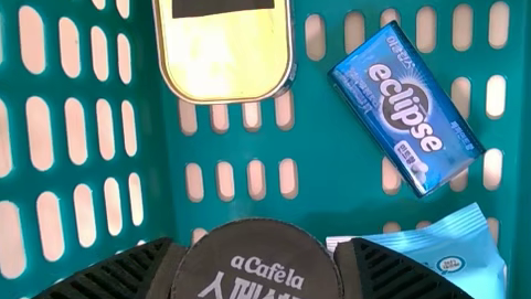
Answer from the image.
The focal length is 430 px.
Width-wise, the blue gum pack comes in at 3.8cm.
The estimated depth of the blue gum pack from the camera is 20.1cm.
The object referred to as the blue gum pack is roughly 7.6cm long.
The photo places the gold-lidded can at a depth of 17.4cm.
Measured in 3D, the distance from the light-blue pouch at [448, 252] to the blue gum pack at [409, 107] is 7.3cm.
